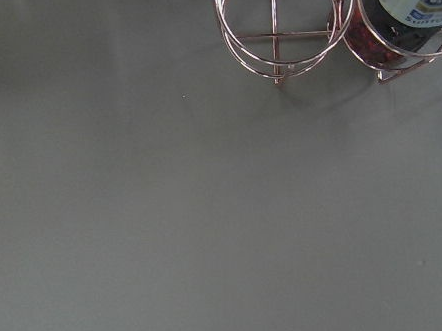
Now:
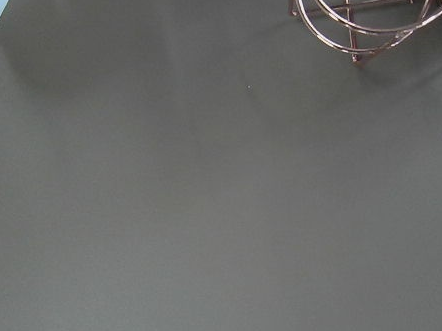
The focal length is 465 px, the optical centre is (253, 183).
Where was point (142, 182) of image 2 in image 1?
[83, 171]
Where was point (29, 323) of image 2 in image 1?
out of view
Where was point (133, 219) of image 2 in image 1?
[68, 202]
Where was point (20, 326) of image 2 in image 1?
out of view
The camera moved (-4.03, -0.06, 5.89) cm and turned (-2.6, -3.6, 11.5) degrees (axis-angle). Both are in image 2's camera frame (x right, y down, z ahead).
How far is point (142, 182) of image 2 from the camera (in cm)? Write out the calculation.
In image 1: (83, 171)
Lens distortion: small
Without the rotation = (83, 171) rotated by (2.6, 3.6, -11.5) degrees = (114, 181)
Shift in x = 114 - 142 = -28 px
Pixels from centre = 114 - 253 = -139 px
Depth = (focal length × move right - pixels from centre × move ahead) / shift = (465 × (-4.03) - (-139) × 5.89) / (-28) = (-1873.95 - (-818.71)) / (-28) = -1055.24 / (-28) = 37.7 cm
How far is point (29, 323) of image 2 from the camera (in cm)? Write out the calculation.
In image 1: out of view, so can't triangulate
Estimated depth ≈ 39.0 cm
